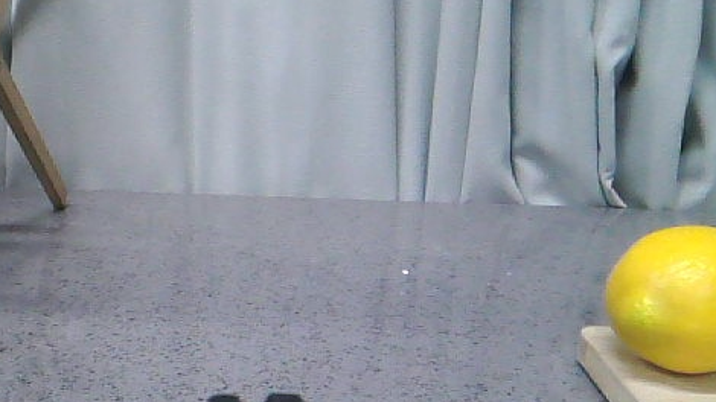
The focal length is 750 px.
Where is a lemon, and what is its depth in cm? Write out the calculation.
Pixel: (674, 294)
Edge pixels: (674, 227), (674, 370)
Size in the image = 370 - 227 = 143 px
Real size ~ 6.4 cm
Distance from the camera = focal length * real size / size in the image = 750 * 6.4 / 143 = 33.6 cm
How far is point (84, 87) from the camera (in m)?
0.689
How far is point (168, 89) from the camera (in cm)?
69.3
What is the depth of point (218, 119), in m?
0.707
